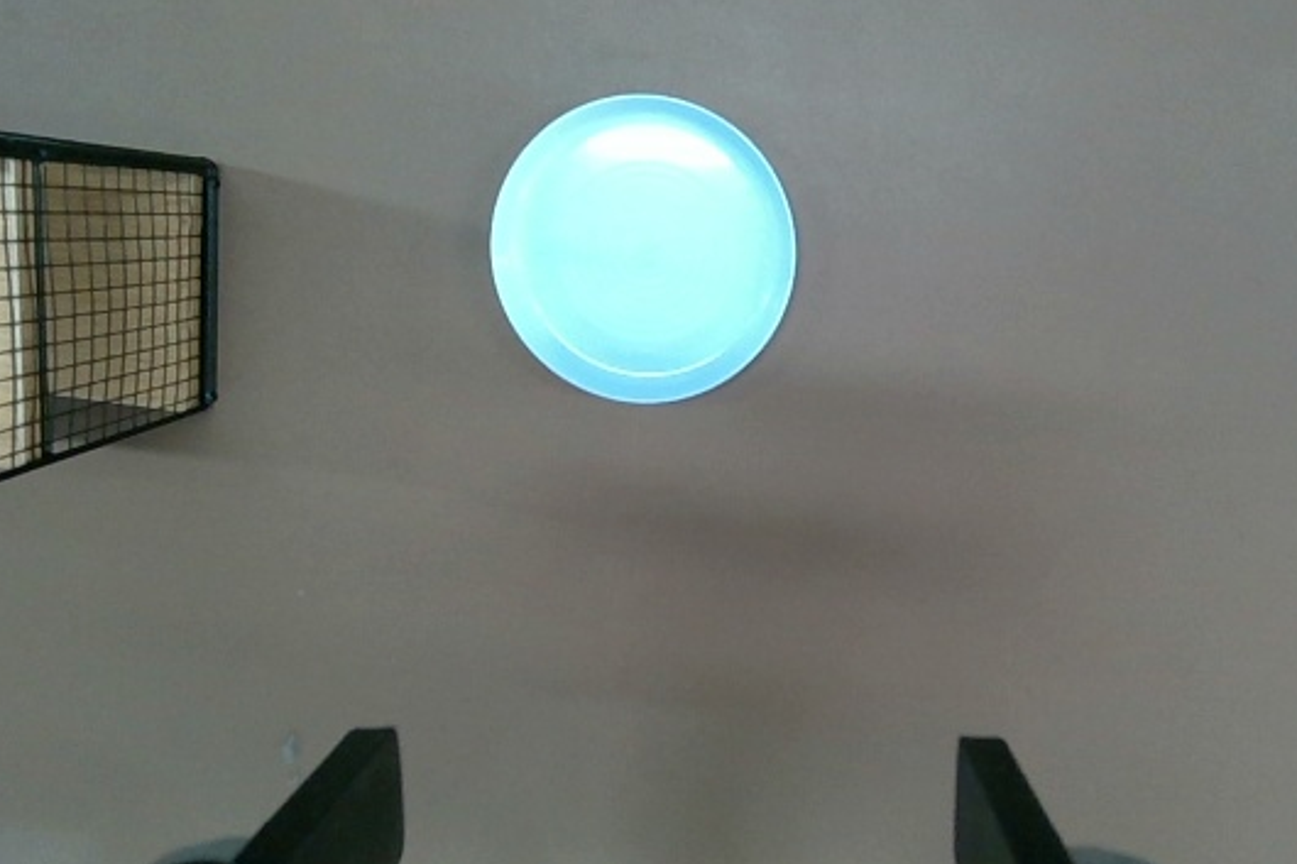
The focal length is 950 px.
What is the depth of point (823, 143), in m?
0.577
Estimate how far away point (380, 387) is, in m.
0.616
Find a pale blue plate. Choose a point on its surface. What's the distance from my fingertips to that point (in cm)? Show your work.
Where the fingertips would meet: at (687, 760), depth: about 16.4 cm
Pale blue plate: at (642, 250), depth: about 59.1 cm
Forward = object depth - fingertip depth = 59.1 - 16.4 = 42.7 cm
Right of the fingertips: about -5.6 cm
Down from the fingertips: about -16.2 cm
Total distance = sqrt(forward^2 + right^2 + down^2) = sqrt(42.7^2 + (-5.6)^2 + (-16.2)^2) = 46.0 cm
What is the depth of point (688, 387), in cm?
60.2
